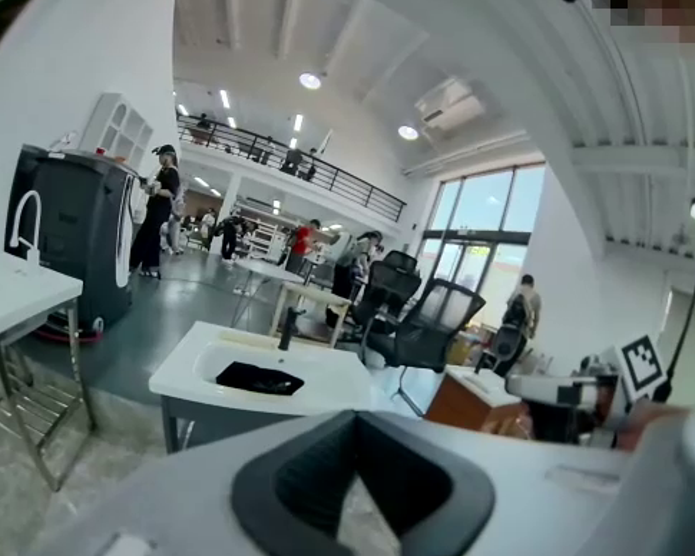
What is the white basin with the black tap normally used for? It is normally used for washing things, such as hands, with running water.
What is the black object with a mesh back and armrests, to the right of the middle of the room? It is an office chair.
I'd like to know the distance between pixel (351, 195) and the bag seen at (260, 379). Measure in feet. Approximately 22.5 ft
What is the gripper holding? Nothing.
